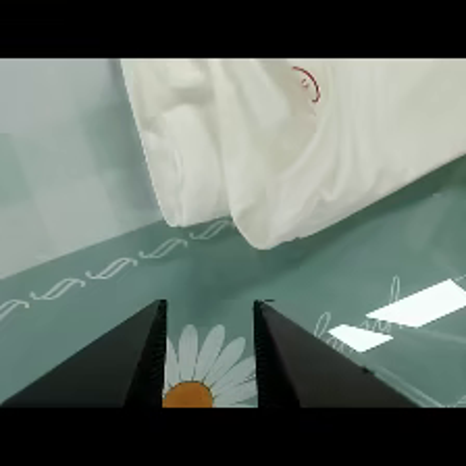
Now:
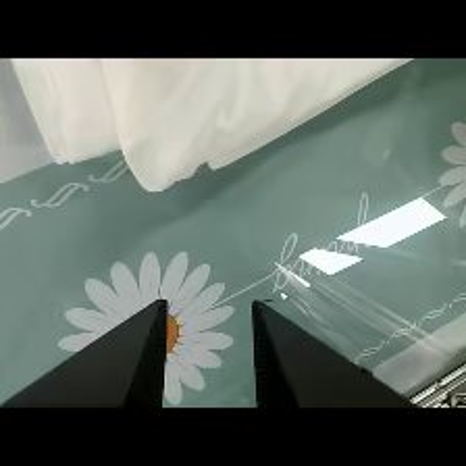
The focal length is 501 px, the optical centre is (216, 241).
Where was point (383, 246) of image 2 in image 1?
[414, 326]
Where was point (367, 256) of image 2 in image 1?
[398, 336]
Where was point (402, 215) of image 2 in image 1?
[432, 296]
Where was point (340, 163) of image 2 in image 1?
[370, 244]
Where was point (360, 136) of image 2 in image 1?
[390, 220]
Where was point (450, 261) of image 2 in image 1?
out of view
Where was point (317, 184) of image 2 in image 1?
[348, 263]
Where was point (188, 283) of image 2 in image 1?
[224, 355]
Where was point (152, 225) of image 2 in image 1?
[193, 298]
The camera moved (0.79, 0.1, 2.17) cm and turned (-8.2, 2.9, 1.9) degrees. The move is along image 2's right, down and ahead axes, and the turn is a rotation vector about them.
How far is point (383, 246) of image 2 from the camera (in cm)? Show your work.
Match in image 1: (414, 326)
Lens distortion: small
With the camera's turn undone = (414, 326) rotated by (8.2, -2.9, -1.9) degrees = (384, 247)
Shift in x = 384 - 383 = 1 px, too small to triangulate
Depth ≈ 39.2 cm
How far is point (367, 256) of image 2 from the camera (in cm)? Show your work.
Match in image 1: (398, 336)
Lens distortion: small
With the camera's turn undone = (398, 336) rotated by (8.2, -2.9, -1.9) degrees = (369, 257)
Shift in x = 369 - 367 = 2 px, too small to triangulate
Depth ≈ 38.8 cm
